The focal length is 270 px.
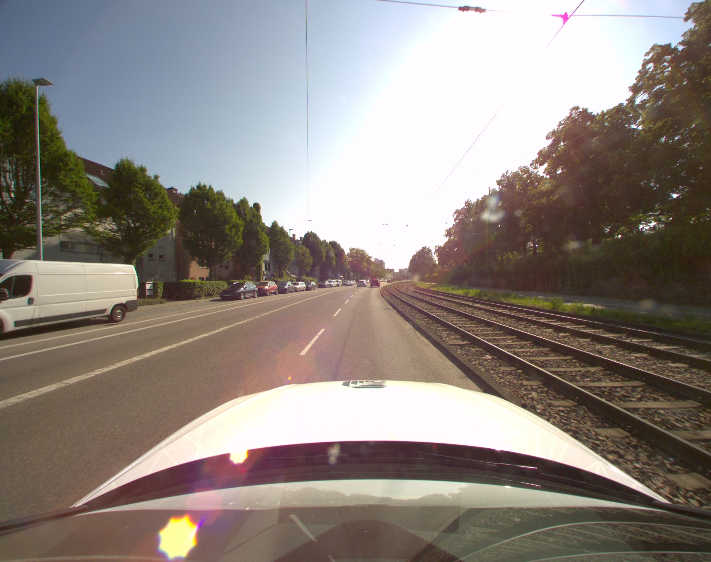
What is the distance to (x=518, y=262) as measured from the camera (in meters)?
25.5

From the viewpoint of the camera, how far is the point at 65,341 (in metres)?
7.53

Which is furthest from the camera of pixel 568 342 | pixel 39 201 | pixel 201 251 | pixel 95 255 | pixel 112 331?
pixel 201 251

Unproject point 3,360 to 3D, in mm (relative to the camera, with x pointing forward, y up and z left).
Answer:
(5637, -1686, 7569)

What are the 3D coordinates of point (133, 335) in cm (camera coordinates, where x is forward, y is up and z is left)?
(803, -166, 685)

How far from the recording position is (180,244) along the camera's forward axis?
2997cm

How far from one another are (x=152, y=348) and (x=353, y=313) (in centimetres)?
717

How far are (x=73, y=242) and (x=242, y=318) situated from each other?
17.8m

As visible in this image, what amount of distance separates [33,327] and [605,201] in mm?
33567

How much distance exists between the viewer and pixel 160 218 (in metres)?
17.2

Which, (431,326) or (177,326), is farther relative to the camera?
(177,326)

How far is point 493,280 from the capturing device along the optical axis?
107 ft

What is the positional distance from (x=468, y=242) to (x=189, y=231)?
1554 inches

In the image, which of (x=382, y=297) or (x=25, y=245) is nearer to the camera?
(x=25, y=245)

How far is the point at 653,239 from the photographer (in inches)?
501

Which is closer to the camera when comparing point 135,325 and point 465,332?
point 465,332

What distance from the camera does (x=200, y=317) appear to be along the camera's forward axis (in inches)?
472

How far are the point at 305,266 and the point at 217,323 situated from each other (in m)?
45.1

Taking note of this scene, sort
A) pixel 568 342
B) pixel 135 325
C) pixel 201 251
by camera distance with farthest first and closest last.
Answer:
pixel 201 251 > pixel 135 325 > pixel 568 342

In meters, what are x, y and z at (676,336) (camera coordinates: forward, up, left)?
(6.21, -1.31, -7.38)

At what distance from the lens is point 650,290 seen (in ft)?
42.3

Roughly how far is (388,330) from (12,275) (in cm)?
1139

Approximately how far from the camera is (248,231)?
31.0 meters
